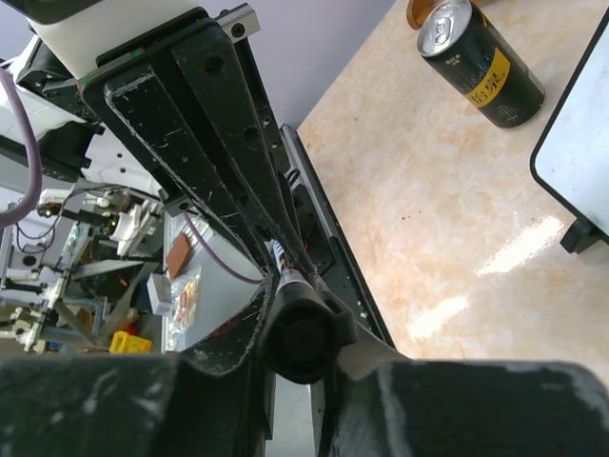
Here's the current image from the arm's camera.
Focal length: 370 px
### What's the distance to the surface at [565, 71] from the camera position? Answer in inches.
The surface at [565, 71] sits 14.8 in from the camera.

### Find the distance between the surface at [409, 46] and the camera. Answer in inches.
From the lens, the surface at [409, 46] is about 23.0 in away.

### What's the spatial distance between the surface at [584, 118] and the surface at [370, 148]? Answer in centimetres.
Taking depth into account, the surface at [584, 118] and the surface at [370, 148] are 31.3 cm apart.

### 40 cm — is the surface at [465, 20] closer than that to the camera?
Yes.

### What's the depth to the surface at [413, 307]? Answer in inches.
Looking through the camera, the surface at [413, 307] is about 16.7 in away.

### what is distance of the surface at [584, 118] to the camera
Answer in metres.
From where the picture was taken, the surface at [584, 118] is about 0.290 m away.

